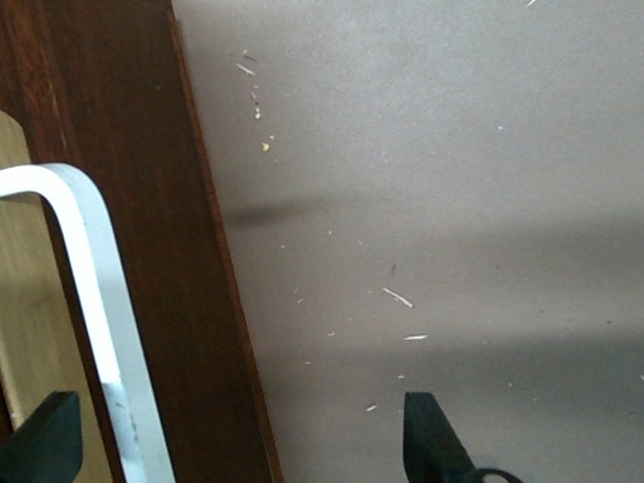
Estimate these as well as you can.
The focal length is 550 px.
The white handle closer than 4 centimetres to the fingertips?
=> no
